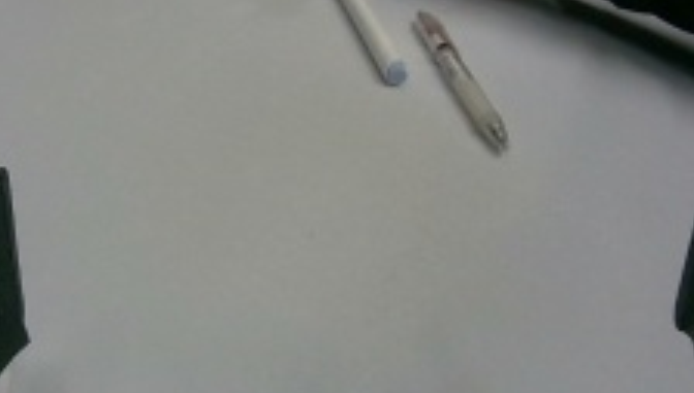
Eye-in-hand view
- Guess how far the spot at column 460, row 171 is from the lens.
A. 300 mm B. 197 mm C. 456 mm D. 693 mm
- A
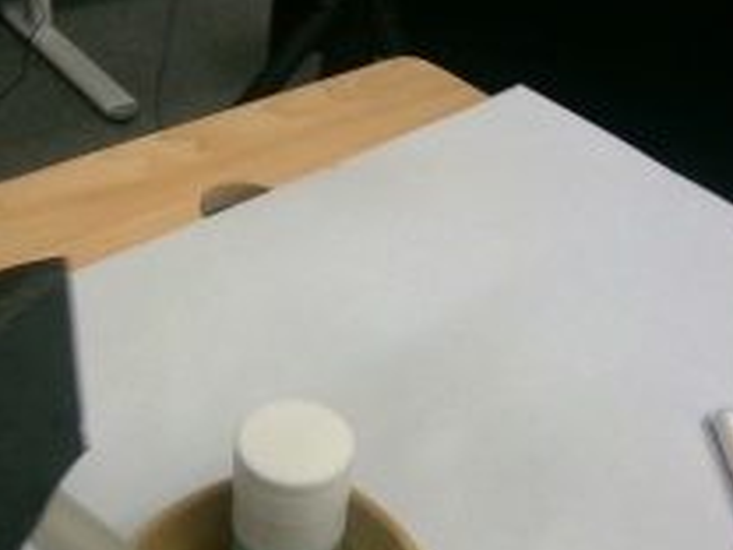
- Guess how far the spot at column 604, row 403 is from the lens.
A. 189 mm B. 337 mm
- B
